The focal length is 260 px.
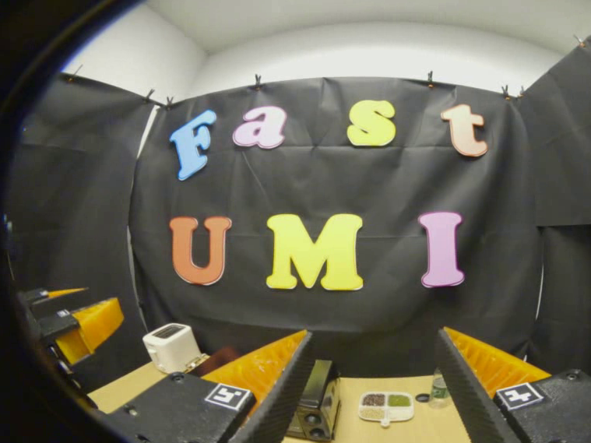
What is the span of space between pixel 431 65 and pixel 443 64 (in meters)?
0.079

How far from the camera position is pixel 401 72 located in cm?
101.0

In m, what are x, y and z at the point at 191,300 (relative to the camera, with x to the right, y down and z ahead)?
(-0.471, 0.362, 0.958)

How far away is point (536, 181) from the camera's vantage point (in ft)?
2.147

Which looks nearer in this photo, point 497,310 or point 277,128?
point 497,310

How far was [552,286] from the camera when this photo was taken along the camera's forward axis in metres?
0.507

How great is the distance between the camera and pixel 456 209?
0.776m

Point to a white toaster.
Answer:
(168, 346)

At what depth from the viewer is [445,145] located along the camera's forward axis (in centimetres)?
84.4

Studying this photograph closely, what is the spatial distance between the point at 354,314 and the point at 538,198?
92.6 cm

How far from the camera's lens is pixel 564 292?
435mm

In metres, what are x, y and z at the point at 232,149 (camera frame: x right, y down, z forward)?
(-0.300, -0.354, 1.052)

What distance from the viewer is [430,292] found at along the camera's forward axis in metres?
0.748

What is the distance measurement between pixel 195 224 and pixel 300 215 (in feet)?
1.517

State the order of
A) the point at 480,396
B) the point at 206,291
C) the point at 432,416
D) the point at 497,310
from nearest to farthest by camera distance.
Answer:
the point at 480,396, the point at 432,416, the point at 497,310, the point at 206,291

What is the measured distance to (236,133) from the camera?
3.477 feet

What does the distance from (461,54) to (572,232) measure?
4.434ft

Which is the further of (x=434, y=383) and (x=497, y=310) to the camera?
(x=497, y=310)

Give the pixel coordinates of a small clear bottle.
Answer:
(440, 388)

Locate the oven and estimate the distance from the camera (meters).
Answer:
(317, 409), 0.372 meters
